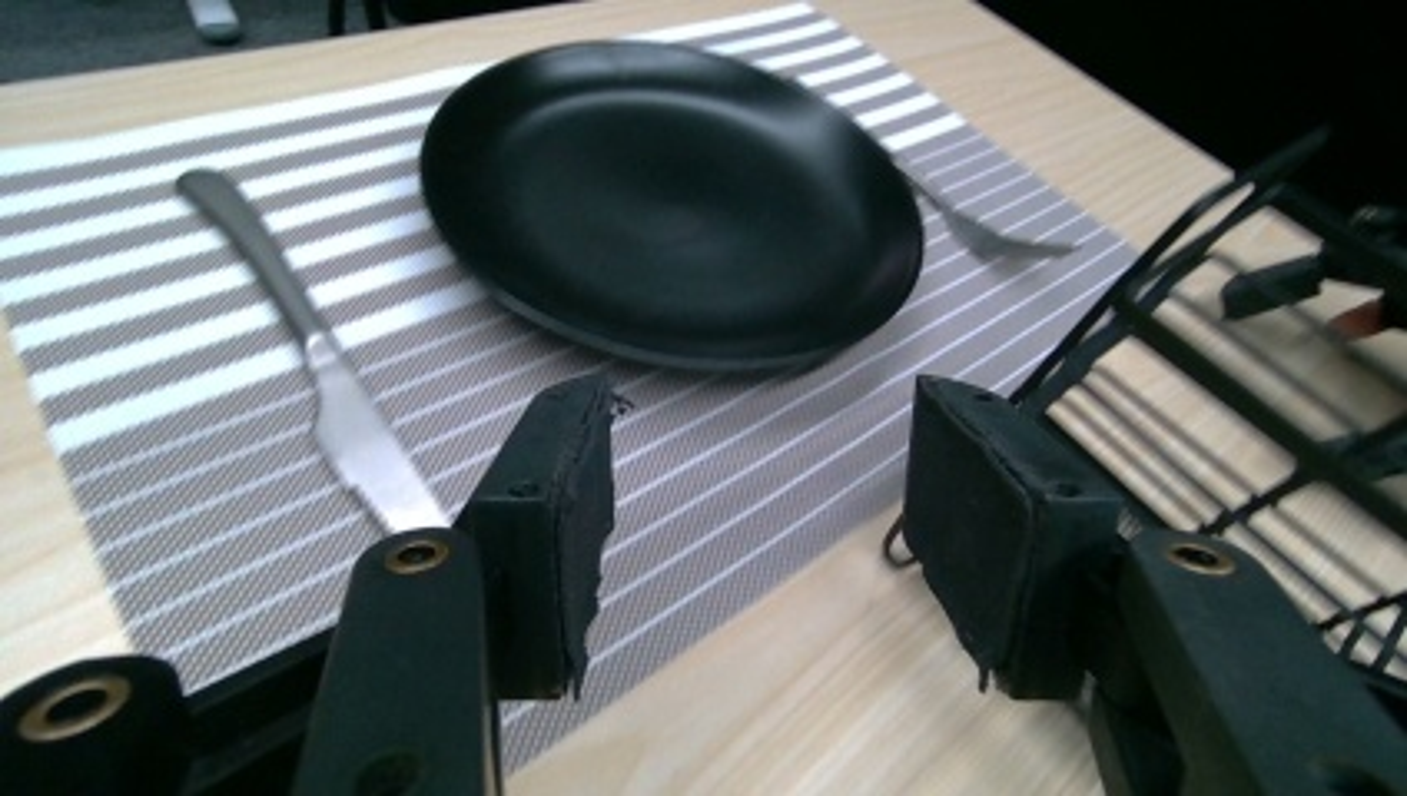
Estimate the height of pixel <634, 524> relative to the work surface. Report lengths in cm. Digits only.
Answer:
0
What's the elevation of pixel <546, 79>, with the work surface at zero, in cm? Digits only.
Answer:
2
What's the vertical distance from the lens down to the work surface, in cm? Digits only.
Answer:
21
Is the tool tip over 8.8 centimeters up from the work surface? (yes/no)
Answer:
Yes
